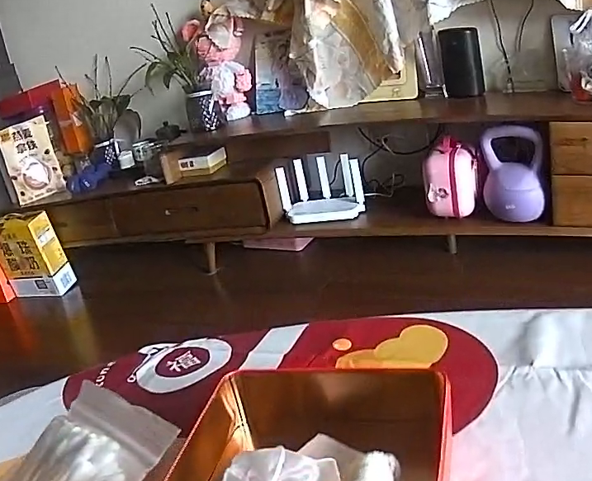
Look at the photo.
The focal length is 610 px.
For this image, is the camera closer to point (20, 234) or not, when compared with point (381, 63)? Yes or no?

no

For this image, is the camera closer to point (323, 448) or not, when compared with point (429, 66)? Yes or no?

yes

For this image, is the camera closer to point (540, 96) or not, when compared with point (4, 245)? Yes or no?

yes

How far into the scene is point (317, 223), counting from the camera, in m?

1.93 m

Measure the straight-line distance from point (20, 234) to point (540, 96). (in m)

1.82 m

